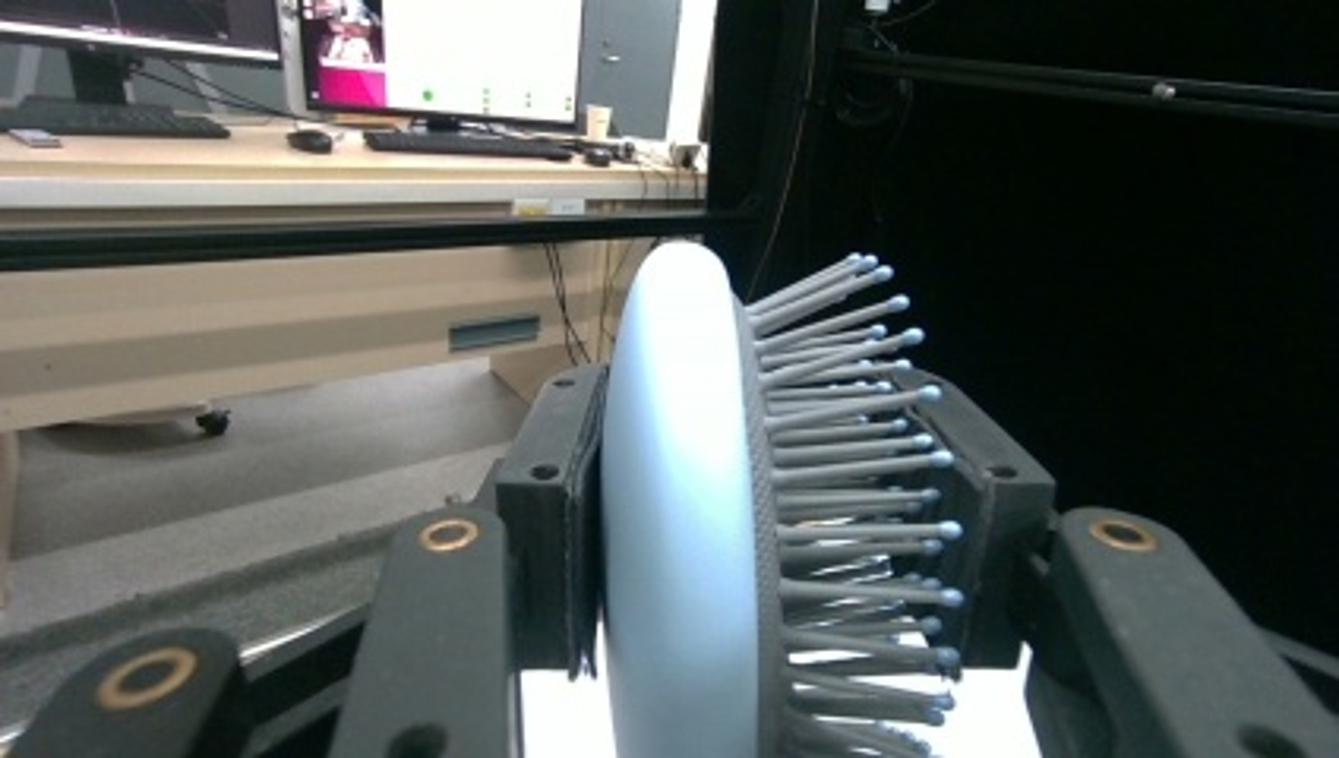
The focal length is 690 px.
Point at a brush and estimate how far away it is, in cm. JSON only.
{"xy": [740, 563], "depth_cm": 7.2}
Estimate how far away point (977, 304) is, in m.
1.276
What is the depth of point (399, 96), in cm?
149.5
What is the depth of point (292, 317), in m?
1.257
